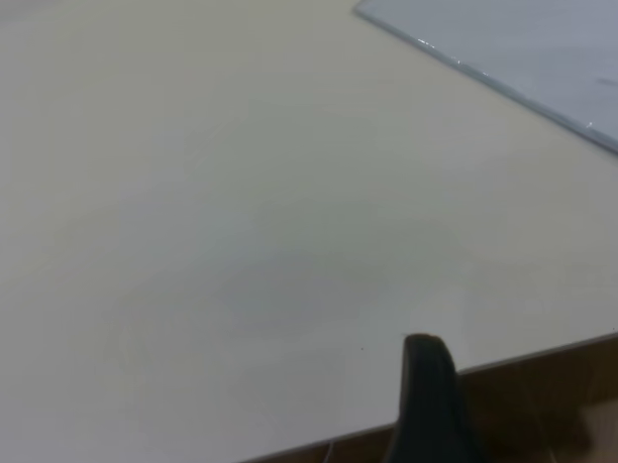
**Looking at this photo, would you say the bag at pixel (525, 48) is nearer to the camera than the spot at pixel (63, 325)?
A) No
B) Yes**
A

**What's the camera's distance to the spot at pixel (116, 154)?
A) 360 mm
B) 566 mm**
B

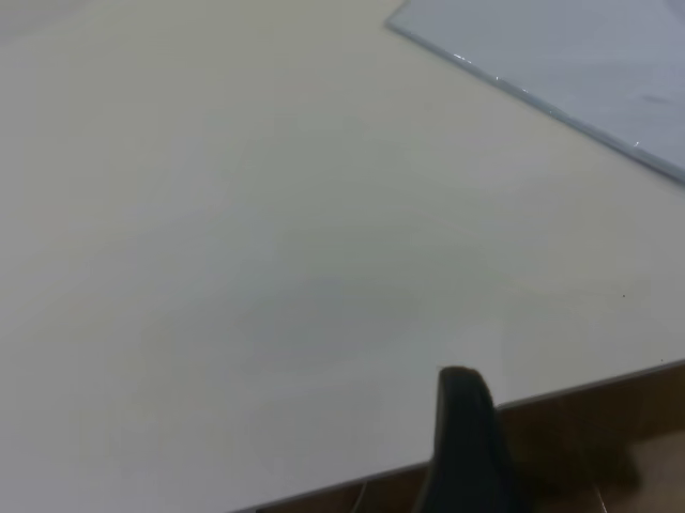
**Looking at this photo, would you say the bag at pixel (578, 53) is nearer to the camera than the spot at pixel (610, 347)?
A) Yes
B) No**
B

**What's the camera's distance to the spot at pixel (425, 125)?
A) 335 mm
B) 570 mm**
B

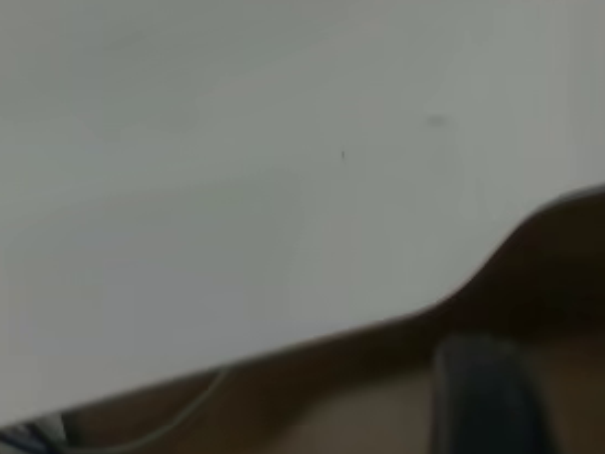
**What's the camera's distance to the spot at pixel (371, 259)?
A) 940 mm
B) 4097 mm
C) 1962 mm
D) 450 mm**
D

